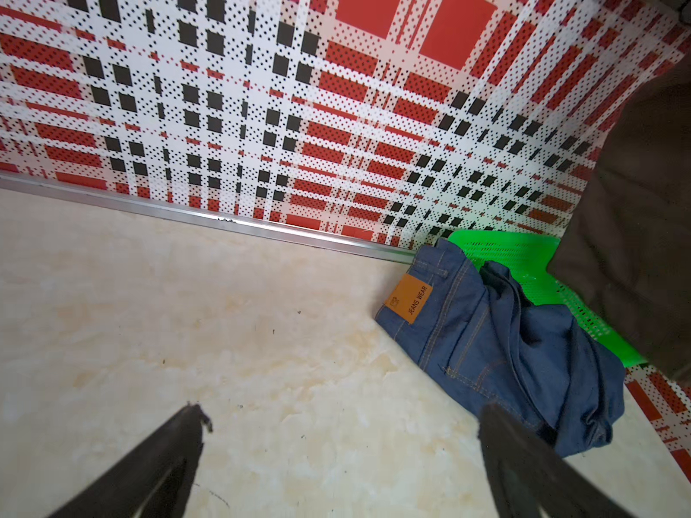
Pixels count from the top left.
> From where this photo was taken, how far away is pixel (406,326), in cm?
about 45.2 centimetres
> From where this photo was taken, how far away is pixel (37,441), in cm?
about 25.7 centimetres
> From where this photo was taken, how far away is pixel (225,32), in cm?
about 34.5 centimetres
> From where this photo was taken, how far away is pixel (250,494), in cm?
about 28.5 centimetres
